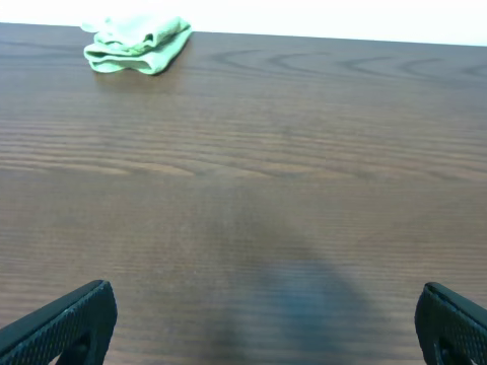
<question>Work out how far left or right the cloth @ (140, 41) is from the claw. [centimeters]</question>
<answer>left: 16.1</answer>
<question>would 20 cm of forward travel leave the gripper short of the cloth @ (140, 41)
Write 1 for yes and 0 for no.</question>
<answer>1</answer>
